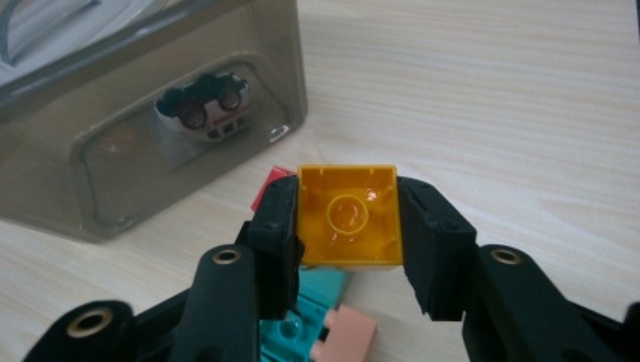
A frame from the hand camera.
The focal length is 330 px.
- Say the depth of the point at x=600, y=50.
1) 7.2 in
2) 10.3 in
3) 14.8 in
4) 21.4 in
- 2
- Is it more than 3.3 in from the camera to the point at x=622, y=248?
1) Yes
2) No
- 1
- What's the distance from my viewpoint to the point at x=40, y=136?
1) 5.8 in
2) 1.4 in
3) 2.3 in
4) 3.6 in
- 1
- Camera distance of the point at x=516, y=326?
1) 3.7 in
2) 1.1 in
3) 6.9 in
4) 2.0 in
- 4
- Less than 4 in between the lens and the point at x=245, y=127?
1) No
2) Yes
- 1
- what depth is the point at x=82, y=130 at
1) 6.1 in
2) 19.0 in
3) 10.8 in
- 1
